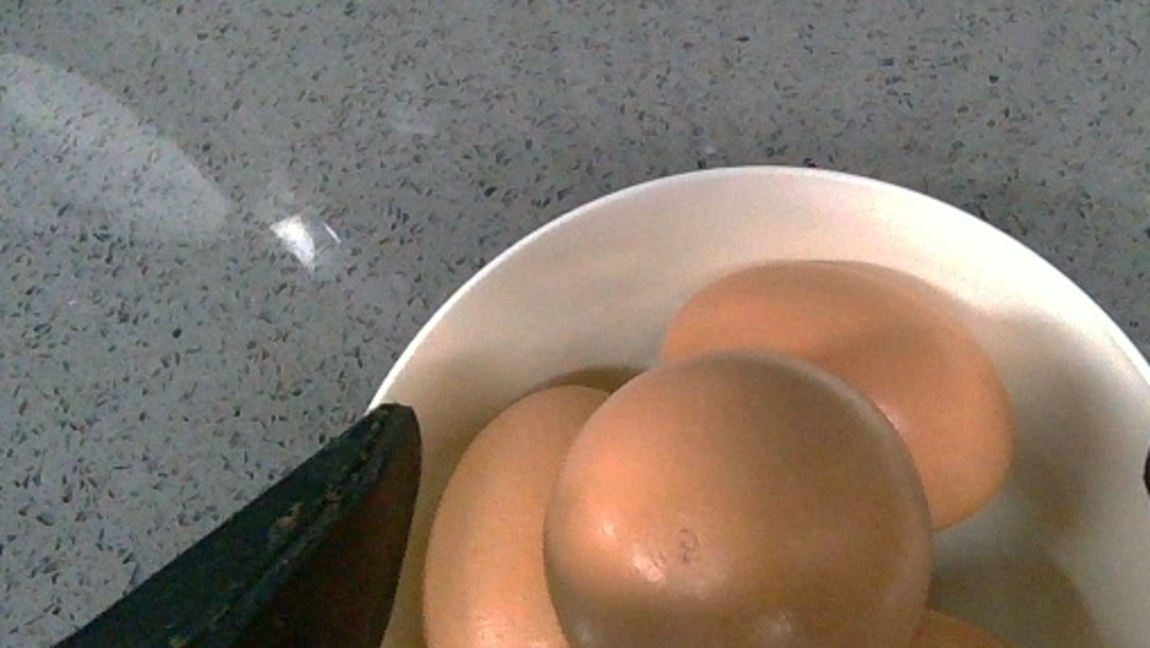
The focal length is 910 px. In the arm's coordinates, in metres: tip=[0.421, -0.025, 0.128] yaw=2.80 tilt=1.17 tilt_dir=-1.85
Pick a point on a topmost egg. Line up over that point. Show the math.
Topmost egg: pixel (741, 574)
Going straight down, the gripper lands at: (767, 435)
Offset right in the picture ≈ -0.002 m
Offset up in the picture ≈ -0.018 m
Picture right, in the arm's axes = (cos(yaw), sin(yaw)) = (cos(2.80), sin(2.80)) = (-0.942, 0.335)
Picture up, in the arm's axes = (-sin(yaw), cos(yaw)) = (-0.335, -0.942)
Move = offset right · picture right + offset up · picture up = -0.002 · (-0.942, 0.335) + (-0.018) · (-0.335, -0.942) = (0.008, 0.016) m
Goal = tip + move = (0.421, -0.025) + (0.008, 0.016) = (0.429, -0.009) m
Length of the move = √(0.008² + 0.016²) = 0.018 m
Lined up to begin with (within 0.02 m)? 0.018 < 0.02, so yes
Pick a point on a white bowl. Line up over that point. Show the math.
White bowl: pixel (1056, 336)
Going straight down, the gripper lands at: (767, 435)
Offset right in the picture ≈ 0.040 m
Offset up in the picture ≈ 0.022 m
Picture right, in the arm's axes = (cos(yaw), sin(yaw)) = (cos(2.80), sin(2.80)) = (-0.942, 0.335)
Picture up, in the arm's axes = (-sin(yaw), cos(yaw)) = (-0.335, -0.942)
Move = offset right · picture right + offset up · picture up = 0.040 · (-0.942, 0.335) + 0.022 · (-0.335, -0.942) = (-0.045, -0.007) m
Goal = tip + move = (0.421, -0.025) + (-0.045, -0.007) = (0.376, -0.032) m
Length of the move = √((-0.045)² + (-0.007)²) = 0.046 m
Lined up to begin with (within 0.02 m)? 0.046 ≥ 0.02, so no
